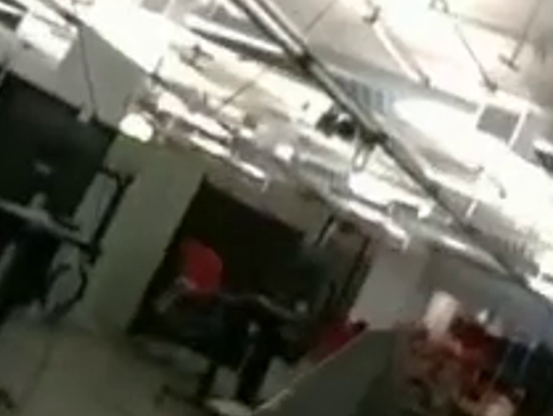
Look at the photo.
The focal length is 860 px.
> From pixel 379,234, how far is pixel 445,14, in m?
About 1.94 metres.
> Depth to pixel 551,27, please. Use m.
About 4.33 metres.
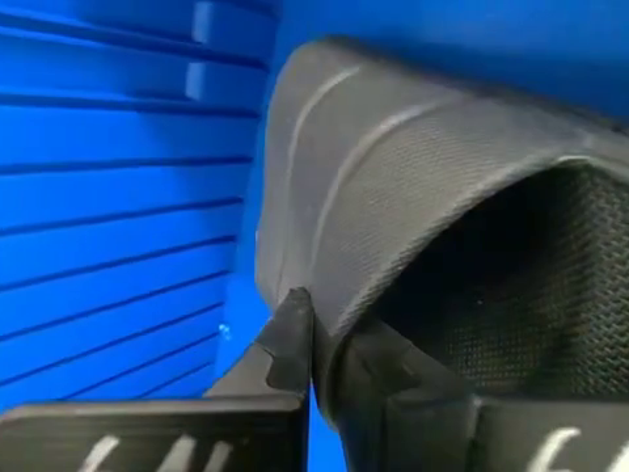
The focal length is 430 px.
> From pixel 302,365, how far is pixel 571,269, in m?
About 0.08 metres.
> Depth to pixel 471,147, please. Use m.
About 0.08 metres.
